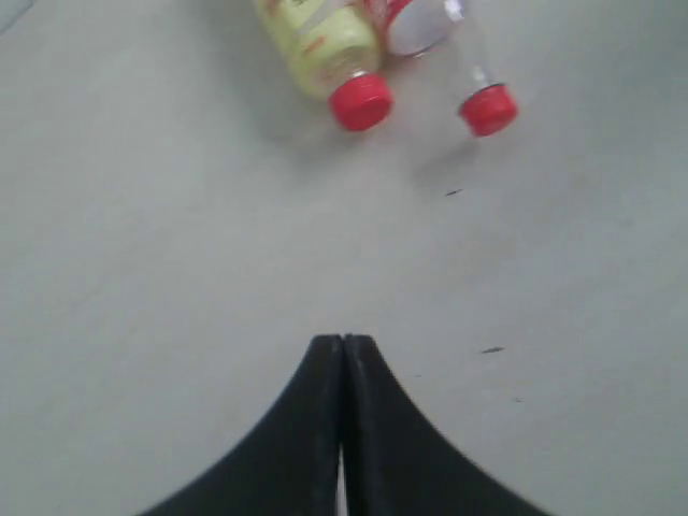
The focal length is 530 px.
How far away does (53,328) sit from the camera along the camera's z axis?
459mm

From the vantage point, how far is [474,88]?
12.68 inches

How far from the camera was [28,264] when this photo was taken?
477mm

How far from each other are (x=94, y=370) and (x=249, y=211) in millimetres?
189

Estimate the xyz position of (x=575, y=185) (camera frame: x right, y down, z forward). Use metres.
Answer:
(0.145, -0.030, 0.332)

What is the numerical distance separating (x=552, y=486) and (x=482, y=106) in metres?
0.228

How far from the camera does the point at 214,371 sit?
401mm

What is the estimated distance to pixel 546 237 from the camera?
0.333 metres

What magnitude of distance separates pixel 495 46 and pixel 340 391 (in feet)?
1.056

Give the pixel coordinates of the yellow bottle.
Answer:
[324, 44]

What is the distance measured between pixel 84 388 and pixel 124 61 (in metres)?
0.280

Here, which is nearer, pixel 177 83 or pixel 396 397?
pixel 396 397

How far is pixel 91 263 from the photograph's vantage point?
17.81 inches

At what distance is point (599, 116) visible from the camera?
332 mm

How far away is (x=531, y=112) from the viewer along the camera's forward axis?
0.345 m

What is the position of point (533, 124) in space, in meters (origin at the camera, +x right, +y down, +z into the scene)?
(0.124, -0.071, 0.344)

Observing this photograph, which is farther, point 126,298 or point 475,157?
point 126,298

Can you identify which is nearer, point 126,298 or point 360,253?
point 360,253
